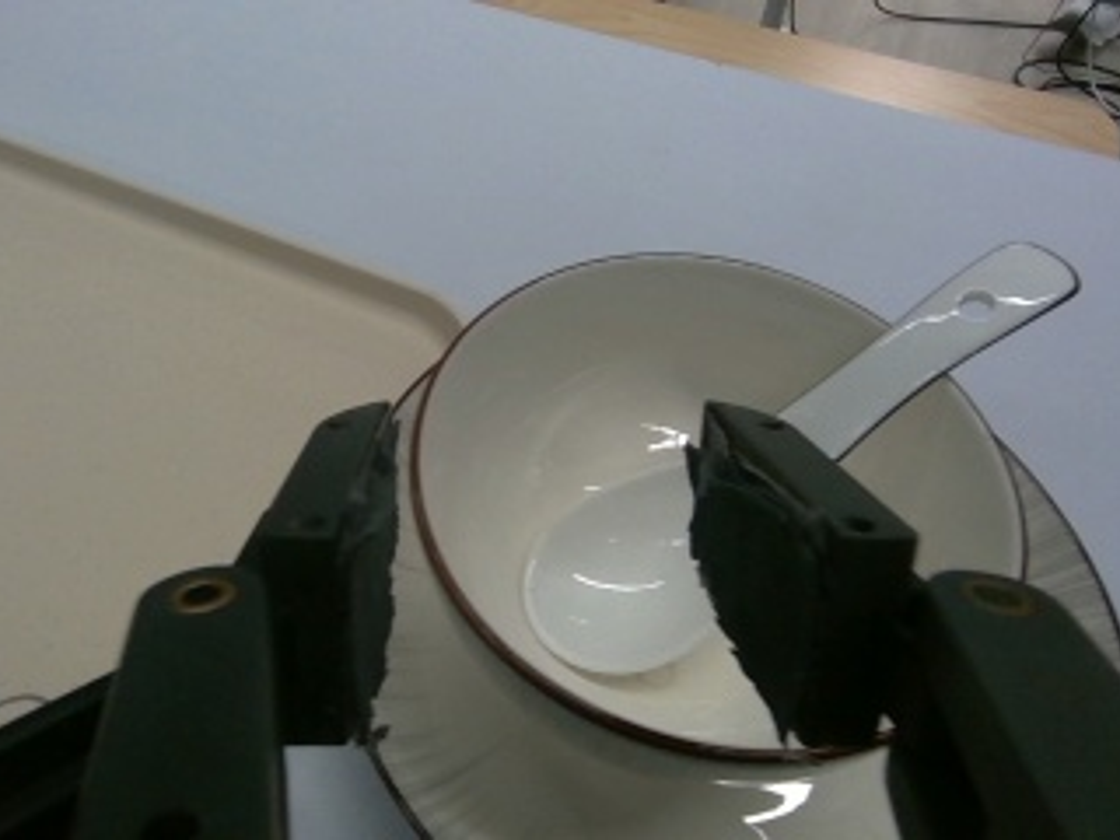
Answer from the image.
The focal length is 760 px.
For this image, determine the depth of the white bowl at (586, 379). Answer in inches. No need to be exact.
8
